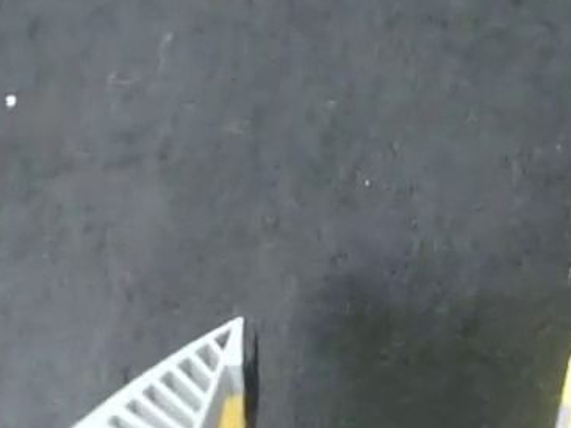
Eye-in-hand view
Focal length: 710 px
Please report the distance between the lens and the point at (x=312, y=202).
6.0 in

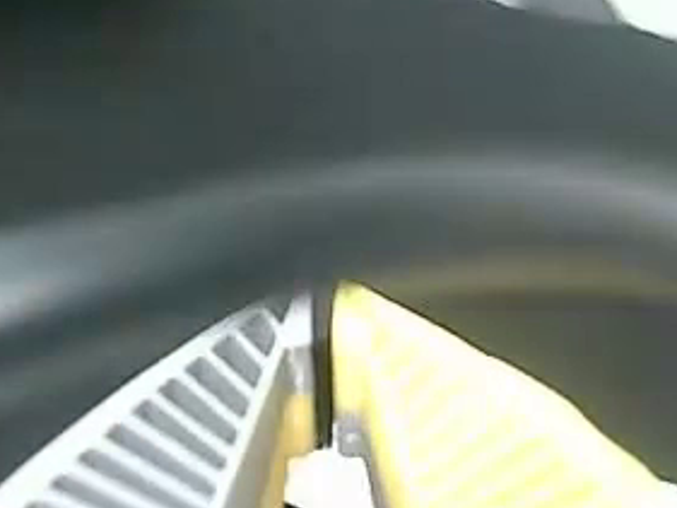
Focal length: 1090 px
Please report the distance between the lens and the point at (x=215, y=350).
4.4 in

